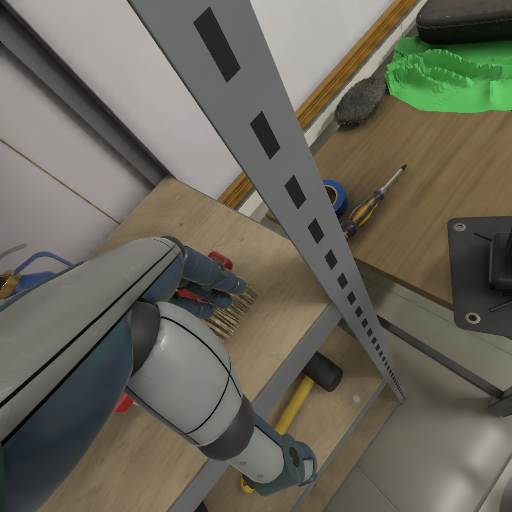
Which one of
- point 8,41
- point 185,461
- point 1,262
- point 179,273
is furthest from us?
point 1,262

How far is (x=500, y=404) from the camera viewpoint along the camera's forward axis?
2.340ft

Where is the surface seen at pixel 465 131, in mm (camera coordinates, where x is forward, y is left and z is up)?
(509, -399, 237)

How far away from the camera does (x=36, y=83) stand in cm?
40.0

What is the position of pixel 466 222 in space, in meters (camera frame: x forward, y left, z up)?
(0.422, -0.332, 0.053)

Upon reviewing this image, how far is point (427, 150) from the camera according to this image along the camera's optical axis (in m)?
0.53

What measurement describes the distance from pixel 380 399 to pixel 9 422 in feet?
3.47

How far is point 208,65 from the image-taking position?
0.311ft

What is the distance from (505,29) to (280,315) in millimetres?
759

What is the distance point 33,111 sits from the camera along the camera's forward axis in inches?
16.15

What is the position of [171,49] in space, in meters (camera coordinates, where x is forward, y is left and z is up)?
(0.086, 0.027, 0.066)

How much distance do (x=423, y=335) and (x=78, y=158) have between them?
3.878ft

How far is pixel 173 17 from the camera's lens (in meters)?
0.08

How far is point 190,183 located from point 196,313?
48.2 cm

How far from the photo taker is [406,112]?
607 millimetres

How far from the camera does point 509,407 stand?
0.68m

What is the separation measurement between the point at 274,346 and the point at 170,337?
0.18 m

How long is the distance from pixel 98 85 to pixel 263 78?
1.562 feet

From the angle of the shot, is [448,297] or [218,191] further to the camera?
[218,191]

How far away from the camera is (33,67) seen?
0.37 m

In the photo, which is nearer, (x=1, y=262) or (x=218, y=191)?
(x=1, y=262)

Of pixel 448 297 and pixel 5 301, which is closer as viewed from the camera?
pixel 5 301

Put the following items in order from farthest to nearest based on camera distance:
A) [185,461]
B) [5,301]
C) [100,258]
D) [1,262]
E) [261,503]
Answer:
[261,503], [1,262], [185,461], [100,258], [5,301]
